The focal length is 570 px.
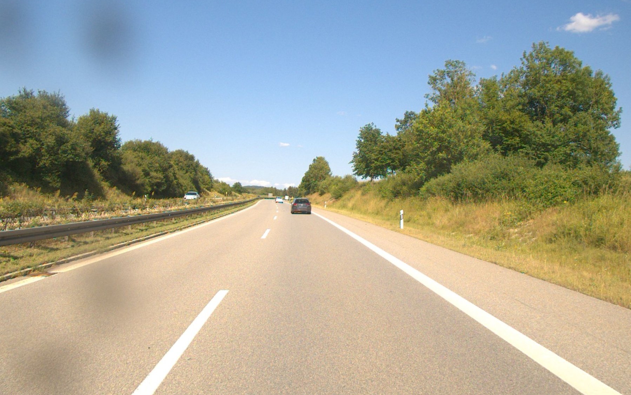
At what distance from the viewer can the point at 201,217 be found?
1401 inches

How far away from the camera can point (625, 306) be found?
801 cm

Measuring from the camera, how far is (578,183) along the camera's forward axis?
25.0 meters

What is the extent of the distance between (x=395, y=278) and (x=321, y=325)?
160 inches

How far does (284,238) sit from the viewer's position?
2082 cm

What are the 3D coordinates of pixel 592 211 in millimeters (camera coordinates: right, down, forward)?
(9913, 459, 20272)

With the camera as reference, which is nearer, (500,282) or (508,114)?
(500,282)

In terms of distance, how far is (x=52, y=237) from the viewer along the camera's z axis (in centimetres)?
1345

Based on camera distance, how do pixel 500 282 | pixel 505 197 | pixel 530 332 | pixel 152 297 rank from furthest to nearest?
pixel 505 197, pixel 500 282, pixel 152 297, pixel 530 332

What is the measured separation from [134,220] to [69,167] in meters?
46.7

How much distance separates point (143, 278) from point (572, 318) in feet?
23.7

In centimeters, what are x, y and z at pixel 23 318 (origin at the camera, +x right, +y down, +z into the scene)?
(-366, 145, 710)

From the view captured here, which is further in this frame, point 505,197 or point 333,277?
point 505,197

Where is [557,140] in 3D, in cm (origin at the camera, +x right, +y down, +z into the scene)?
(2482, -562, 5826)

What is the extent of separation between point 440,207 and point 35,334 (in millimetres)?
33537

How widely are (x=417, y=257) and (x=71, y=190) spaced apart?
55.9 m

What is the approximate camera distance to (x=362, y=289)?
371 inches

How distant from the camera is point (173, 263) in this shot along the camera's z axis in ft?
42.6

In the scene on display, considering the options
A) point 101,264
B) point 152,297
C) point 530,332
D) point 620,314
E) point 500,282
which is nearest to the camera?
point 530,332

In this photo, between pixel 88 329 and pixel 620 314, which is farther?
pixel 620 314

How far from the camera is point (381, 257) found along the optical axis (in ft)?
47.4

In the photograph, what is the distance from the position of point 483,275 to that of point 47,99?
189 feet

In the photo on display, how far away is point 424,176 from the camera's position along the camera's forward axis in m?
47.0
